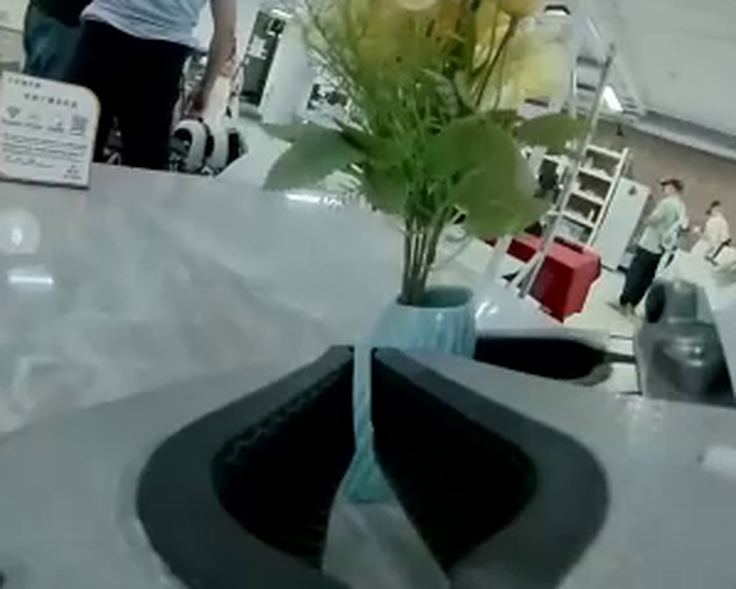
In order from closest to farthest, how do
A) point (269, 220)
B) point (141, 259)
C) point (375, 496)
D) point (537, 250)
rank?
point (375, 496)
point (141, 259)
point (269, 220)
point (537, 250)

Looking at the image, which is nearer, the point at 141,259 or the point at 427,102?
the point at 427,102

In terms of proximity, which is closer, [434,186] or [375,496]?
[434,186]

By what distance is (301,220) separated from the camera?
0.538 metres

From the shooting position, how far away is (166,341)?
0.247 meters

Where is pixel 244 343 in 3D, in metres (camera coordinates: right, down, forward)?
(-0.089, 0.039, 0.278)

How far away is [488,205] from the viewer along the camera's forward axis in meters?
0.147

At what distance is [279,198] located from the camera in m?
0.592

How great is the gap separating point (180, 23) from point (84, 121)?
0.732 meters

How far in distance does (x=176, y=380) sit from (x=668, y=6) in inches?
148.03

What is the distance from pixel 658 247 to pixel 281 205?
14.846ft

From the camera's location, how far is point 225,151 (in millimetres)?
2511

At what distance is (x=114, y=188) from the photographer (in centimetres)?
39.6

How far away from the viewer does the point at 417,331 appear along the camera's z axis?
0.156m

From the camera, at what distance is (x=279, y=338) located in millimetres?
297

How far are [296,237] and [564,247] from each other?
2.303m

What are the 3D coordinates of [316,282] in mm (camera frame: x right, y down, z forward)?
(-54, -12, 396)

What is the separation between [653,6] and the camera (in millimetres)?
1976

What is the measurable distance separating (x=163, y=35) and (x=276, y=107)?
1905 millimetres

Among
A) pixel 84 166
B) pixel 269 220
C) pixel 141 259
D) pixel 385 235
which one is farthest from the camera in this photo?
pixel 385 235

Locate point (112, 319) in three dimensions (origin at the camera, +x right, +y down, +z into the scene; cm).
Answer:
(-17.6, 2.7, 23.9)

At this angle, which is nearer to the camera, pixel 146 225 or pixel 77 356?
pixel 77 356

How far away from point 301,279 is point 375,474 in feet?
0.783
